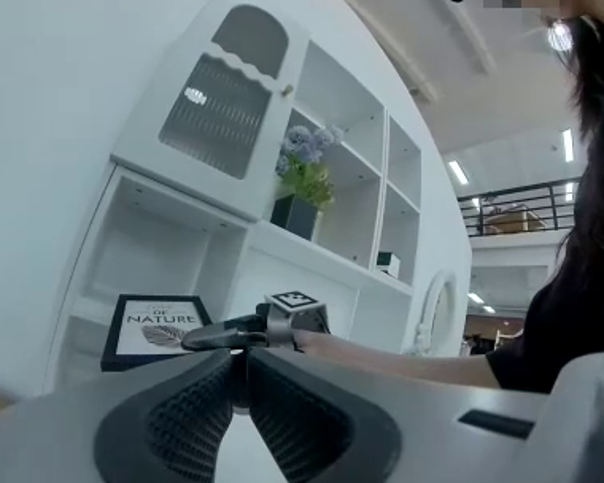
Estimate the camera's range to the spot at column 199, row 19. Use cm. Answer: 40.3
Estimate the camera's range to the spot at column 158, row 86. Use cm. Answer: 34.6
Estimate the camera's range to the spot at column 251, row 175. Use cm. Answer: 46.4
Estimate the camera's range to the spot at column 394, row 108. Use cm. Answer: 156.0
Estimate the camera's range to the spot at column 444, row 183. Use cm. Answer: 206.3
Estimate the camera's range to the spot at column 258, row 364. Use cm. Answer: 9.6
